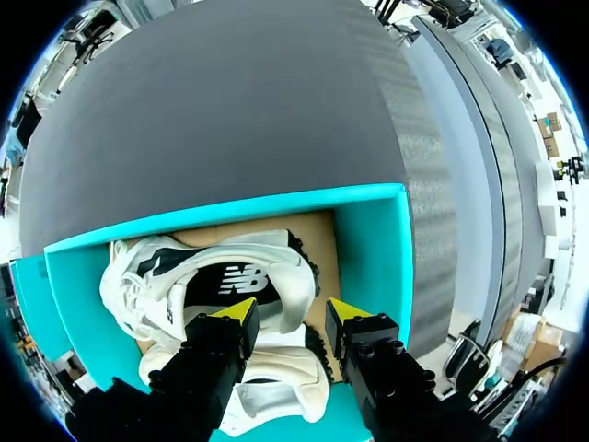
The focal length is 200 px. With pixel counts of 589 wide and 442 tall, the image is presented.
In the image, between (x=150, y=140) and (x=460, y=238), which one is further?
(x=460, y=238)

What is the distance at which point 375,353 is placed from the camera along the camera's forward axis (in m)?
0.062

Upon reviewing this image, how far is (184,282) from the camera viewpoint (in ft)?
0.396

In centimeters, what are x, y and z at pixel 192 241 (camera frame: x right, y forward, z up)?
(-12.6, 22.2, -2.0)

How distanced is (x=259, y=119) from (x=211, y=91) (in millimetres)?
99

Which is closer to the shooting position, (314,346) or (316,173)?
(314,346)

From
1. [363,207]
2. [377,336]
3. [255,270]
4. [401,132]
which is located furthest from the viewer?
[401,132]

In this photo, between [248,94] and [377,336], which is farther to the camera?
[248,94]

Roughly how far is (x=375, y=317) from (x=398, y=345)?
21mm

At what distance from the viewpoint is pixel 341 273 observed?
229mm

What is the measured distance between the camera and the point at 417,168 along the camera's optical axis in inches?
10.11

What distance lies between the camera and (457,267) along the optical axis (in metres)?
0.272

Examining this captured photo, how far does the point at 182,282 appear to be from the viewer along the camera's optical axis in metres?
0.120

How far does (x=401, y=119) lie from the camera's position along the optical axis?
0.254m

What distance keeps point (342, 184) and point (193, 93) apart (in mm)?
266

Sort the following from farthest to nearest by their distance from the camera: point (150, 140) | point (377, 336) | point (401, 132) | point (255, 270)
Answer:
point (401, 132) → point (150, 140) → point (255, 270) → point (377, 336)

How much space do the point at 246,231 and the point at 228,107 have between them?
0.582ft

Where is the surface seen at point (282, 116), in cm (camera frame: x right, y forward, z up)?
(-1.5, 23.4, 14.8)

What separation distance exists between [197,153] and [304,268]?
20.6cm

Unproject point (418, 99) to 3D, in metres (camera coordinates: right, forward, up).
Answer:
(0.243, 0.259, 0.244)

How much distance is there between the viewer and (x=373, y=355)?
0.199ft

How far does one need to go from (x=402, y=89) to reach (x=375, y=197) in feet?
1.068

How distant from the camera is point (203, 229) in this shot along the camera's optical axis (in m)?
0.222
